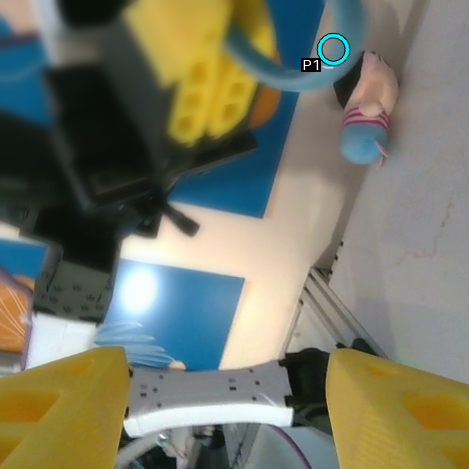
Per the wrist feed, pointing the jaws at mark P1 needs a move up.
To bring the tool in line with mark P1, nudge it right.
